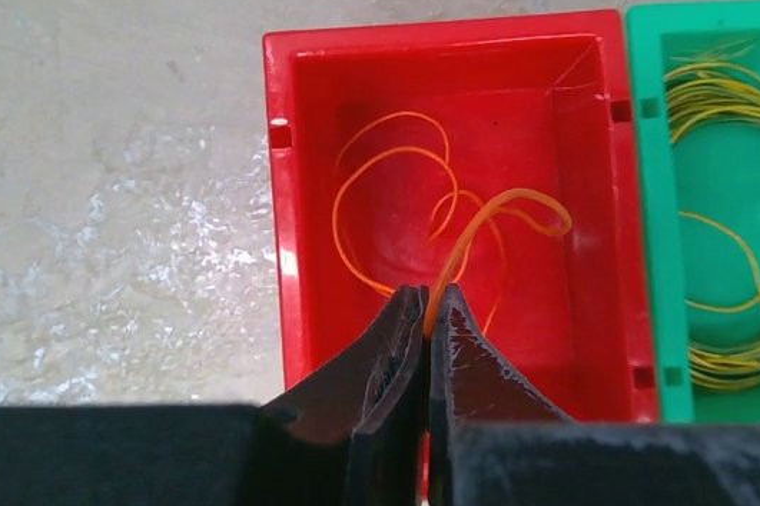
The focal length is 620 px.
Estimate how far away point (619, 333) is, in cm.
20.9
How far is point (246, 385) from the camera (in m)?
0.272
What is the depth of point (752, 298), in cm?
27.9
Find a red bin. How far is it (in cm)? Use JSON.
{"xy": [292, 203], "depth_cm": 19.8}
